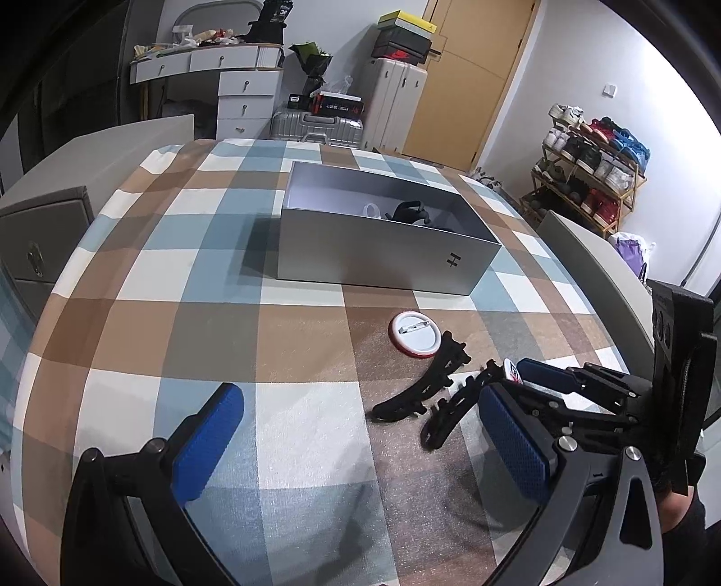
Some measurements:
* **larger camera distance pixel [414, 84] or pixel [257, 204]:** pixel [414, 84]
* **camera-nearest of pixel [412, 87] and pixel [504, 185]:** pixel [412, 87]
* **camera depth of pixel [255, 224]:** 256 mm
* **pixel [421, 388] distance from viewpoint:** 167 mm
* **sensor-to-pixel [276, 368] distance:** 164 mm
